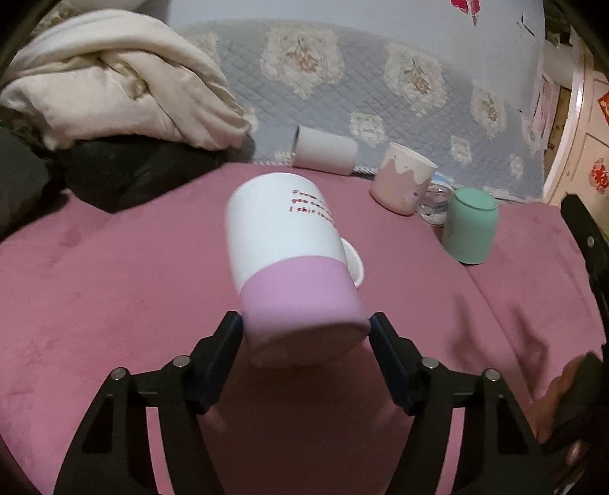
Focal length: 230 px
The estimated width of the cup @ <301, 305> is 0.06 m.
Between the cup @ <301, 305> and the green mug @ <472, 215>, the greater distance from the camera belongs to the green mug.
Checking the pink cloth @ <307, 418> against the quilted cover @ <337, 79>, the one with less depth is the pink cloth.
